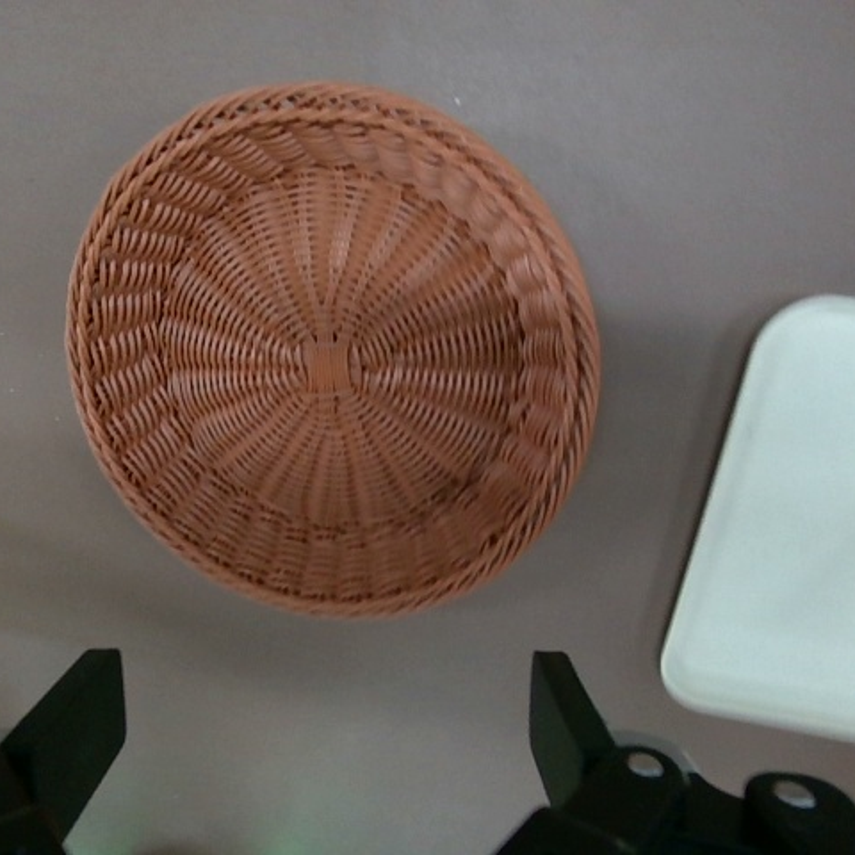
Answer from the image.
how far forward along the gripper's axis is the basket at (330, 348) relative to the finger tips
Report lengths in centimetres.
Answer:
25.3 cm
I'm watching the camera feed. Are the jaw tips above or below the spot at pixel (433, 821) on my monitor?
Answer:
above
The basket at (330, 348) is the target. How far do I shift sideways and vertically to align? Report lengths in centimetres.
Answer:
left 1.8 cm; up 6.3 cm
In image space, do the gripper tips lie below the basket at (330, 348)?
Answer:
yes
